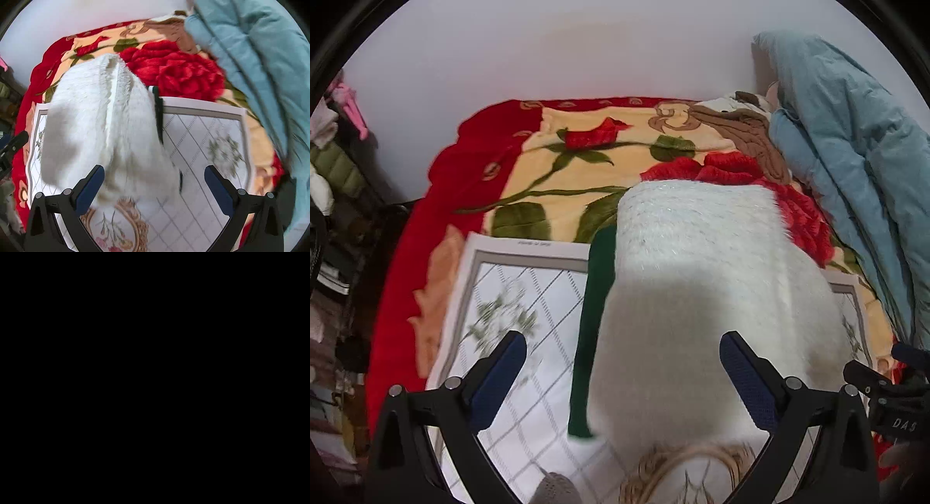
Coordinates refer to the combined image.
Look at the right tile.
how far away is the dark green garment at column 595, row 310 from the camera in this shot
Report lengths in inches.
about 10.4 inches
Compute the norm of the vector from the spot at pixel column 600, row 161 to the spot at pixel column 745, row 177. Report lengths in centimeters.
about 35.0 centimeters
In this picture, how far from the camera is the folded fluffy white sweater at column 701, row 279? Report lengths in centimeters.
about 20.7 centimeters
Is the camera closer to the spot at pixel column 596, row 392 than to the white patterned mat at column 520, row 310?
yes
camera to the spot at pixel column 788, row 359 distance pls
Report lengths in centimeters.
about 16.6 centimeters
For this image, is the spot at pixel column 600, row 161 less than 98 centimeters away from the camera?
yes
